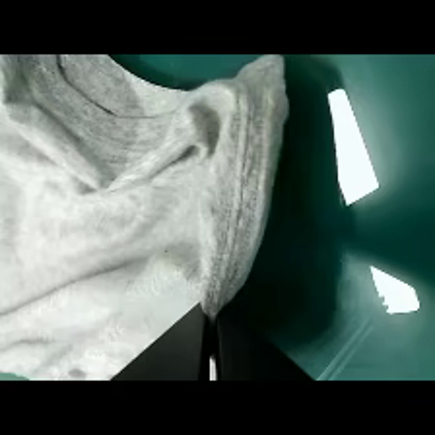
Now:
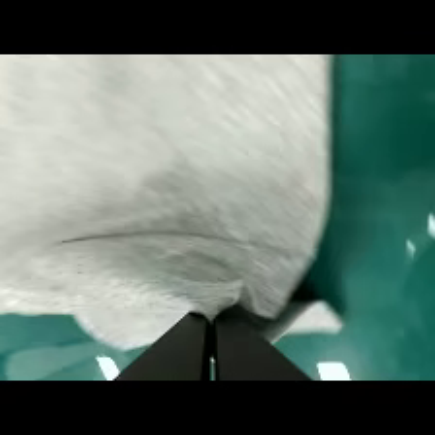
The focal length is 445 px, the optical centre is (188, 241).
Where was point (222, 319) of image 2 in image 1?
on the gripper
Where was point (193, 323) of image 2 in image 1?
on the gripper
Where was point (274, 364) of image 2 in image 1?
on the gripper
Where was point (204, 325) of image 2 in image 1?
on the gripper
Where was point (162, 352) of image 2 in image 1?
on the gripper
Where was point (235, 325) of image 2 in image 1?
on the gripper
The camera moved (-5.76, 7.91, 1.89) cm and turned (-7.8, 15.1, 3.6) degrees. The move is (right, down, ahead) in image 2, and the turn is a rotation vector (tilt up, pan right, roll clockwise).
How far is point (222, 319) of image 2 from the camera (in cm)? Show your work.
In image 1: it moves with the camera, so can't triangulate
Depth: about 14.6 cm
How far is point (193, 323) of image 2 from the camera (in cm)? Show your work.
In image 1: it moves with the camera, so can't triangulate
Depth: about 14.1 cm
